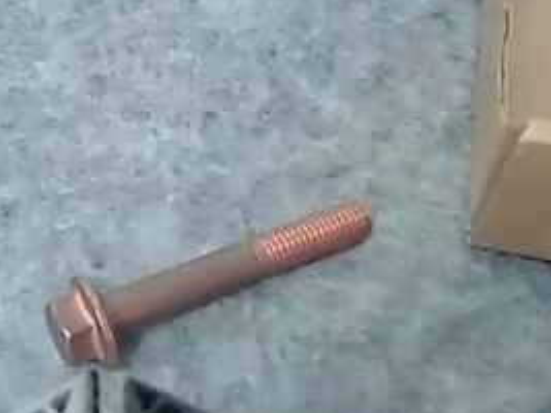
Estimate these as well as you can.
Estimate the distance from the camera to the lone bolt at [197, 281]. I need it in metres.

Roughly 0.191 meters

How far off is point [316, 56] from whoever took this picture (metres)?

Roughly 0.236 meters

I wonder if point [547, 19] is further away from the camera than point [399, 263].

Yes

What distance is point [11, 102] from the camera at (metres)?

Roughly 0.216 meters

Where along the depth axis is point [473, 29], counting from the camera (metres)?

Roughly 0.248 meters

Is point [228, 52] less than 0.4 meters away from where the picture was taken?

Yes

